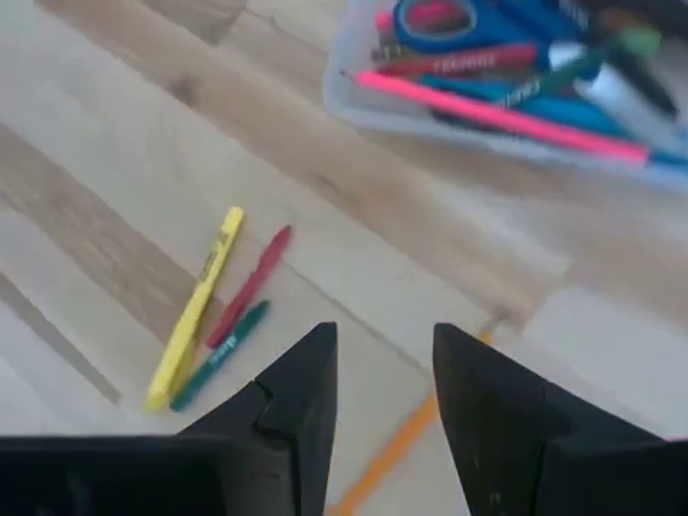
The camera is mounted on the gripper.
camera to pixel (214, 78) distance pls
1: 313mm
2: 1026mm
3: 1857mm
4: 567mm
1
Is the camera more than 100mm away from pixel (330, 199)?
1: Yes
2: No
1
Give me the depth of pixel (569, 159).
1: 493mm
2: 229mm
3: 106mm
2
Is pixel (139, 209) less than 200mm from the camera?
1: Yes
2: No
2
I want to know how far pixel (7, 141) is from the camera.
1: 611mm
2: 208mm
3: 357mm
3
I need to know: is pixel (55, 99) over 800mm from the camera?
1: No
2: Yes
1
What's the 3D distance pixel (7, 141) to pixel (20, 146) (millimetres)? No need to be exact.
15mm
